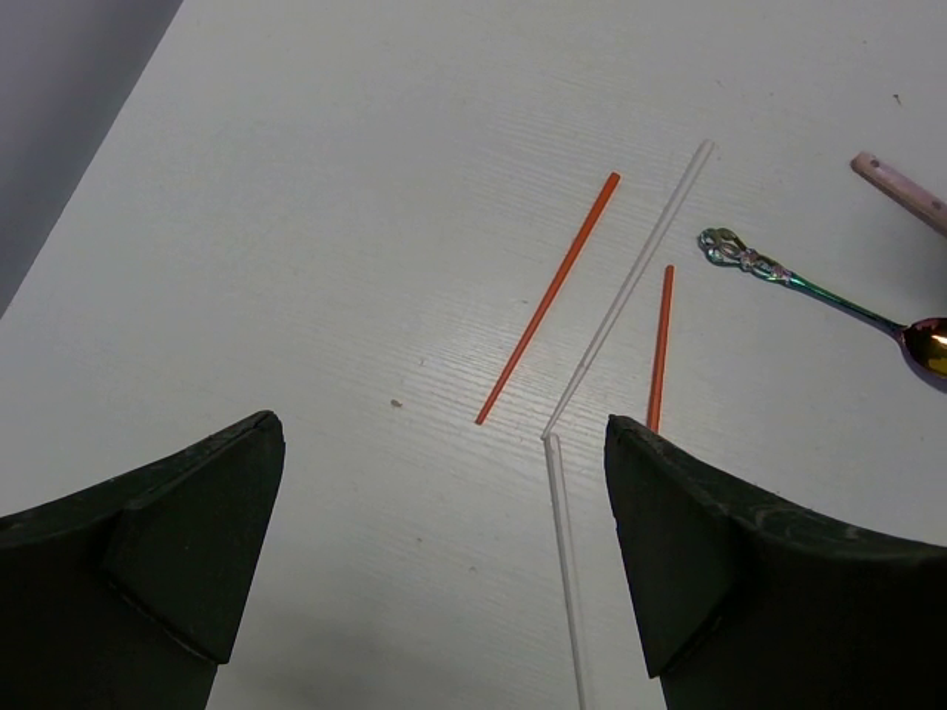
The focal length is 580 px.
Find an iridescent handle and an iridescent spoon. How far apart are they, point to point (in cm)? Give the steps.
Iridescent handle: pixel (725, 250), depth ≈ 37.3 cm
Iridescent spoon: pixel (922, 339), depth ≈ 34.9 cm
Difference across the image ≈ 12.4 cm
Depth difference = 37.3 - 34.9 = 2.4 cm
Total distance = √(difference across the image² + depth difference²) = √(12.4² + 2.4²) = 12.6 cm
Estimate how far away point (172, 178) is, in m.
0.383
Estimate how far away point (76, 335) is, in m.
0.357
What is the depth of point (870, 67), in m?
0.409
